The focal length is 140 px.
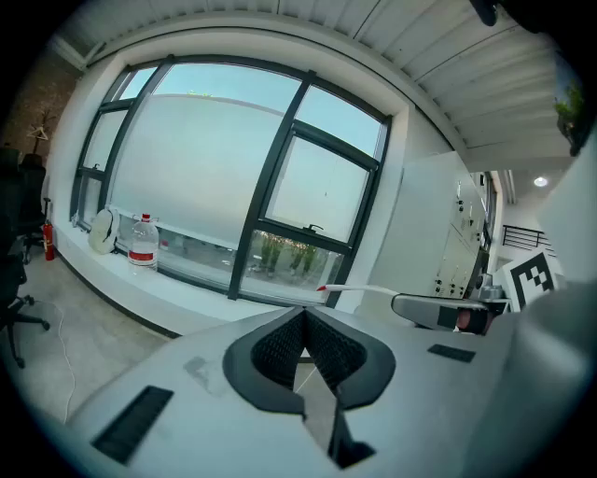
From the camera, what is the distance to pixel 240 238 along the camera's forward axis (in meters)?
0.999

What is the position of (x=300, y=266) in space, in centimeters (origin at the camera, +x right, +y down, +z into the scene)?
(-0.1, 25.5, 125.2)

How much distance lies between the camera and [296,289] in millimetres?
1285

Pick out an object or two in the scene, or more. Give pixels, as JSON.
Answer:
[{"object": "squeegee blade", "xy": [359, 289]}]

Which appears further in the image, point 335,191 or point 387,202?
point 335,191

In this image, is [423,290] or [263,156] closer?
[423,290]

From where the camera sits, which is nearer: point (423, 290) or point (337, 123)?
point (423, 290)

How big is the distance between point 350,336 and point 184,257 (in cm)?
143.3

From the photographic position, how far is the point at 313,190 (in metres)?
1.171

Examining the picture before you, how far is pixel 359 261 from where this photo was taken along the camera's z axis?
114.6 centimetres

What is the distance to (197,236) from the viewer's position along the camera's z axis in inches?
40.17

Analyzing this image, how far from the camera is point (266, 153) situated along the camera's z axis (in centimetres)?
101.2

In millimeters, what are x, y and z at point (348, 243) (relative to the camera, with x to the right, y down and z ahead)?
(431, 45, 1246)

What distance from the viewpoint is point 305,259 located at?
1.248 meters

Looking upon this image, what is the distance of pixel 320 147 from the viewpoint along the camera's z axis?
1121mm

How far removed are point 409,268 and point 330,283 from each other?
78.1 centimetres

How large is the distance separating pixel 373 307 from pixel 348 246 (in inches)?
22.31

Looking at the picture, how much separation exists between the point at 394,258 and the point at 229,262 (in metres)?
1.265
